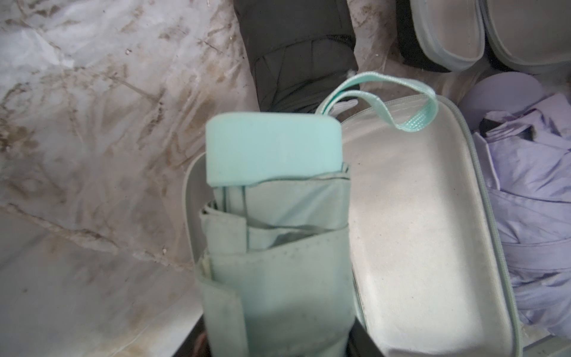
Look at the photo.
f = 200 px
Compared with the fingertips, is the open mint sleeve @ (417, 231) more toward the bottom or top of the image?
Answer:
The open mint sleeve @ (417, 231) is nearer the top of the image than the fingertips.
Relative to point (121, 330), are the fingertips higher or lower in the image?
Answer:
In the image, the fingertips appear higher than point (121, 330).
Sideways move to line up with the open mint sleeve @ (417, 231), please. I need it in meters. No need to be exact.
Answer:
Roughly 0.09 m right for the open mint sleeve @ (417, 231).
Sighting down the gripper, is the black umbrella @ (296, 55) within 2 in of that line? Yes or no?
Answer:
no
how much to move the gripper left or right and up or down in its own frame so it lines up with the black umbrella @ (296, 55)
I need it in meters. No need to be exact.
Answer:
The sideways and vertical offset from the gripper's axis to the black umbrella @ (296, 55) is 0.01 m right and 0.10 m up.
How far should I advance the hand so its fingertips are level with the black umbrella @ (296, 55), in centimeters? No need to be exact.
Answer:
Around 7 cm to go.
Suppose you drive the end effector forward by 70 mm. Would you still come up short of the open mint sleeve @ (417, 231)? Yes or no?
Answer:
no
